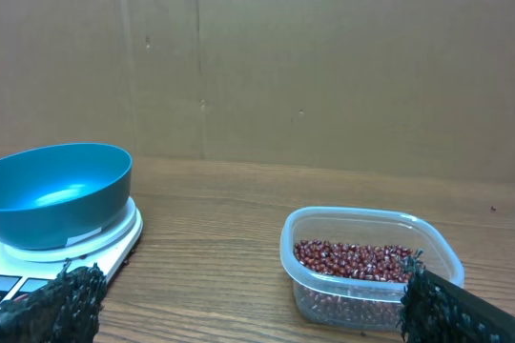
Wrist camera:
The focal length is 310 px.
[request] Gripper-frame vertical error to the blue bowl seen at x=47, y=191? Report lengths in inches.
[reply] 4.8 down
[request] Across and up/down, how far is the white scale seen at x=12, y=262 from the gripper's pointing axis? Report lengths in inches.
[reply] 10.2 to the left, 6.0 down
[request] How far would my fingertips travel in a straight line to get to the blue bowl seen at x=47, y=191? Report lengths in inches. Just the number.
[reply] 16.2
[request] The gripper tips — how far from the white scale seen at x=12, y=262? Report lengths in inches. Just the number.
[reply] 13.8
